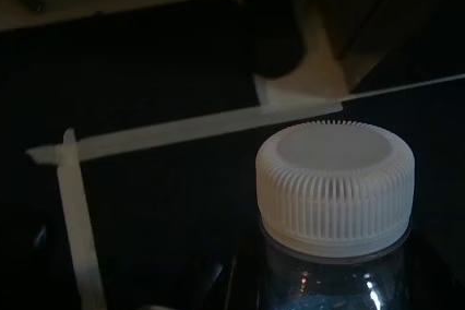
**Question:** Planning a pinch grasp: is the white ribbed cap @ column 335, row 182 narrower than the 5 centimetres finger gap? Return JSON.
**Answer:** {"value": true}

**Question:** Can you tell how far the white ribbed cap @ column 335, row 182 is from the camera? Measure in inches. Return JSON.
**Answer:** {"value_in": 2.7}

